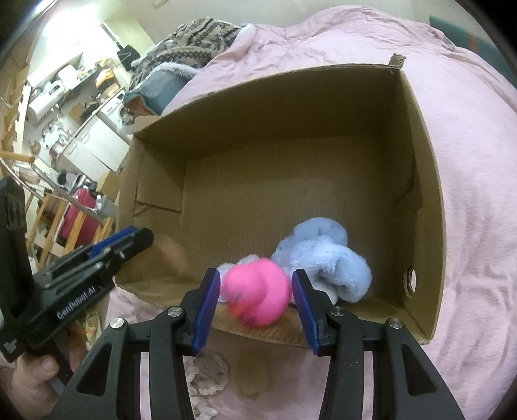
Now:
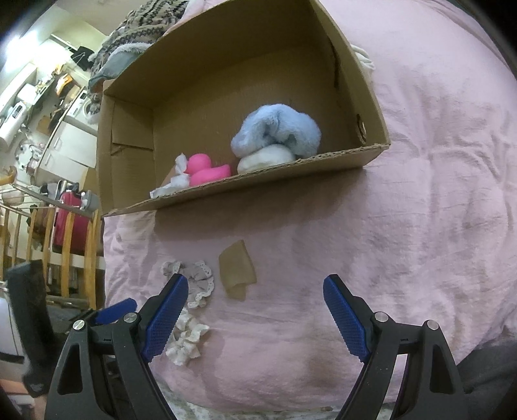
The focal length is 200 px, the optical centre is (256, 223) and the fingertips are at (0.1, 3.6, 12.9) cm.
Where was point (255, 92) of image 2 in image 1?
[307, 184]
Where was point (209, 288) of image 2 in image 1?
[223, 382]
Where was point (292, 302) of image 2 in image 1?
[298, 411]
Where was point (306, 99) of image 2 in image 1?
[361, 208]
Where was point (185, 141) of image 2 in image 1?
[218, 217]
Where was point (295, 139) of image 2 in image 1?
[346, 290]
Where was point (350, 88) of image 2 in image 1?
[419, 234]
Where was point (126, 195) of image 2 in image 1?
[144, 266]
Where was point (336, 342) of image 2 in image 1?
out of view
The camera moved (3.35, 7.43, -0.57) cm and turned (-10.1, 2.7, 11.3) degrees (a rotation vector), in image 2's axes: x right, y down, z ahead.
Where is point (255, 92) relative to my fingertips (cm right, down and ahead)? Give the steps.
Match in image 1: (307, 184)
Lens distortion: too large to triangulate
Depth by eye ~ 19.9 cm
Right of the camera ~ -0.2 cm
Down from the camera ~ -15.5 cm
From the fingertips = (right, down, depth) - fingertips = (-0.2, -15.5, 19.9) - (0.1, 3.6, 12.9) = (-0.3, -19.1, 7.0) cm
Would closing now pinch that exact spot? no
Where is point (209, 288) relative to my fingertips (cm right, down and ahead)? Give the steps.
Match in image 1: (223, 382)
Lens distortion: too large to triangulate
Depth by eye ~ 18.9 cm
Right of the camera ~ -4.7 cm
Down from the camera ~ 6.5 cm
From the fingertips = (right, down, depth) - fingertips = (-4.7, 6.5, 18.9) - (0.1, 3.6, 12.9) = (-4.8, 2.9, 6.0) cm
Would closing now pinch that exact spot? no
